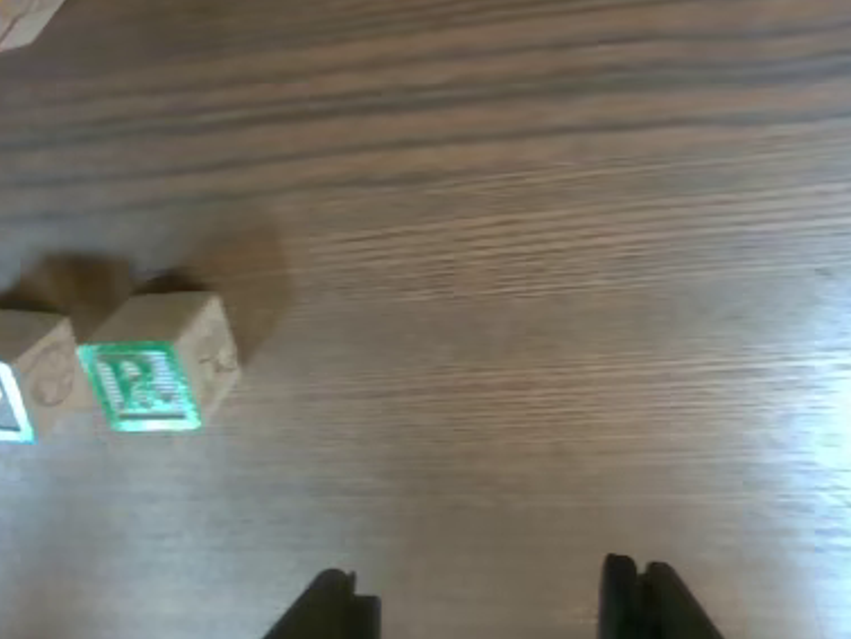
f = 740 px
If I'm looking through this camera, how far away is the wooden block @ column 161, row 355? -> Its depth is about 205 millimetres.
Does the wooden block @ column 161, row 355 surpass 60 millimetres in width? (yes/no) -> no
